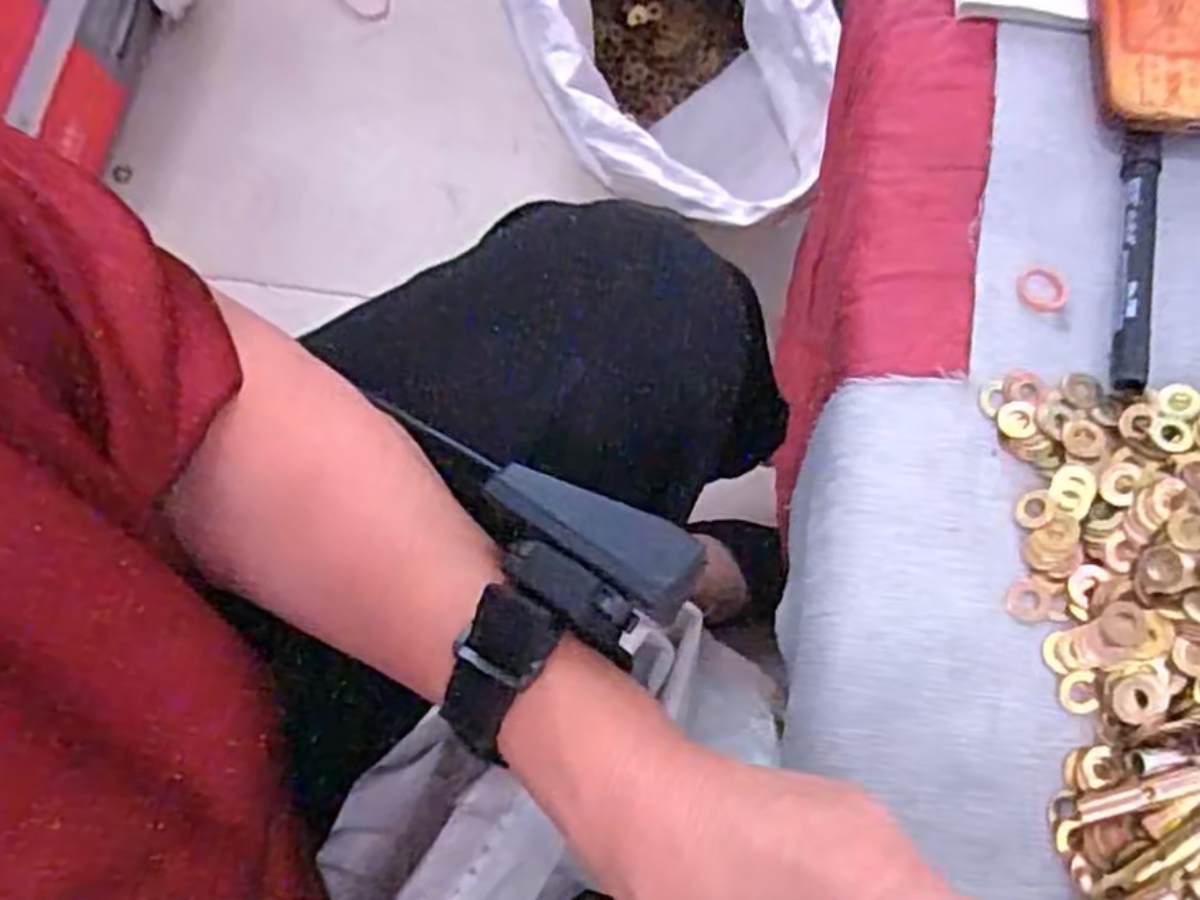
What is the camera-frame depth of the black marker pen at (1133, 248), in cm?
38.9
